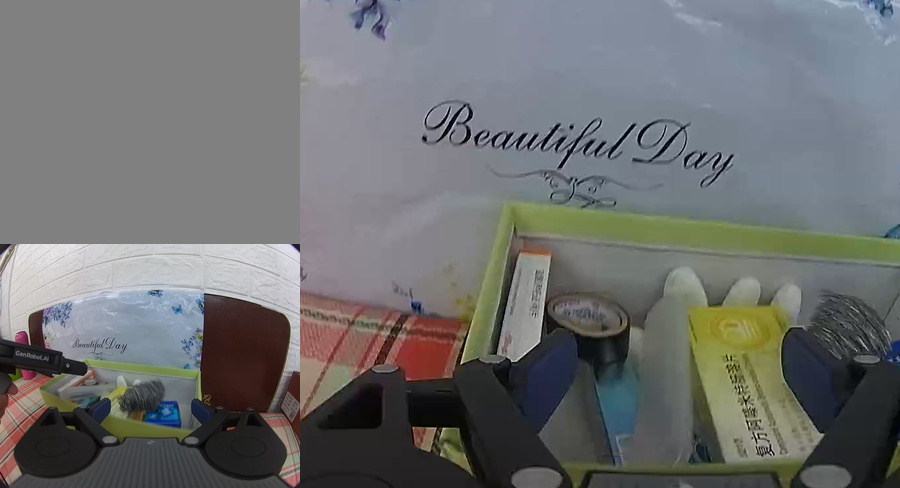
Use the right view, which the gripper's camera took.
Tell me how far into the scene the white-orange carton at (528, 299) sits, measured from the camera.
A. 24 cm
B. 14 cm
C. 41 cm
A
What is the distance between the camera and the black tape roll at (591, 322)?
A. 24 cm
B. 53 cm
A
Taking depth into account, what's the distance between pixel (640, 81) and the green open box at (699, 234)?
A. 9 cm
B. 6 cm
A
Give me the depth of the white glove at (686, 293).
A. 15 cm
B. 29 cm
B
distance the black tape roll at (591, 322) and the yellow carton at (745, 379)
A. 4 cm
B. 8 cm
B
